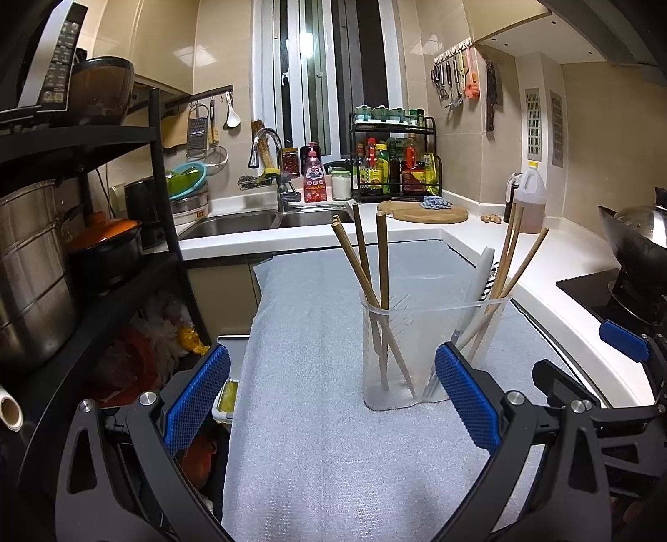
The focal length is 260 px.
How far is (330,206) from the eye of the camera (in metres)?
1.118

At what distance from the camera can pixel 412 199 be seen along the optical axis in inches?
40.31

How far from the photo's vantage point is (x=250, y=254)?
72.2 centimetres

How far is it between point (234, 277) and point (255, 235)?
0.480 feet

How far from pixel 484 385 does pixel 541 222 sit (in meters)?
0.931

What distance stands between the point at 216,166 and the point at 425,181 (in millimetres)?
1005

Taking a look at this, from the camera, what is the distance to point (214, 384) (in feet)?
0.304

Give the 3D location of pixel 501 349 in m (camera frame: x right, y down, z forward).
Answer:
(0.265, 0.124, 0.331)

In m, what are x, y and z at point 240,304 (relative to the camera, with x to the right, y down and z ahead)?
(-0.306, 0.107, 0.793)

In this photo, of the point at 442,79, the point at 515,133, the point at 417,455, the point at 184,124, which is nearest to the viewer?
the point at 417,455

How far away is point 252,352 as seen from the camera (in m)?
0.382

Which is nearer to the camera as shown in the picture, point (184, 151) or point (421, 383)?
point (421, 383)

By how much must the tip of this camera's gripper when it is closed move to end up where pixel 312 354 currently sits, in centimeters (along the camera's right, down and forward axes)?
(-3.2, 8.9, 24.0)

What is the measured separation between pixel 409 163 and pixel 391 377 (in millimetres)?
1031

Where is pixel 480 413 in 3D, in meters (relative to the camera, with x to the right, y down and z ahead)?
(0.051, 0.050, 0.068)

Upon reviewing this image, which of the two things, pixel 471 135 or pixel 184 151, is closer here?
pixel 471 135

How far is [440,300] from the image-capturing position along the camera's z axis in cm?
23.6

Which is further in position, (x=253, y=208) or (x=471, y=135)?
(x=253, y=208)

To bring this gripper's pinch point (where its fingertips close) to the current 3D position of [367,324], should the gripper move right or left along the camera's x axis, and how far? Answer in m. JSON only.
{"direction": "right", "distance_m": 0.030}

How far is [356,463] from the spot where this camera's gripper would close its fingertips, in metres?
0.185

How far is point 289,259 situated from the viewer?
69.2 centimetres

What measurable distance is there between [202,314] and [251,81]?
109.3 cm

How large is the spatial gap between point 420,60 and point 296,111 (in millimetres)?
727

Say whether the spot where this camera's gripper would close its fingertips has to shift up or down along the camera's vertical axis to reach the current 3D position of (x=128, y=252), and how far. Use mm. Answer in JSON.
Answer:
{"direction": "up", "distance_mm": 83}

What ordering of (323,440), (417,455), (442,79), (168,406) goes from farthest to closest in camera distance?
(442,79), (323,440), (417,455), (168,406)

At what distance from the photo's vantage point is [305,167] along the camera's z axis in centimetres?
112.8

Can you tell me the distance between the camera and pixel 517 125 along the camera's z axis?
0.682m
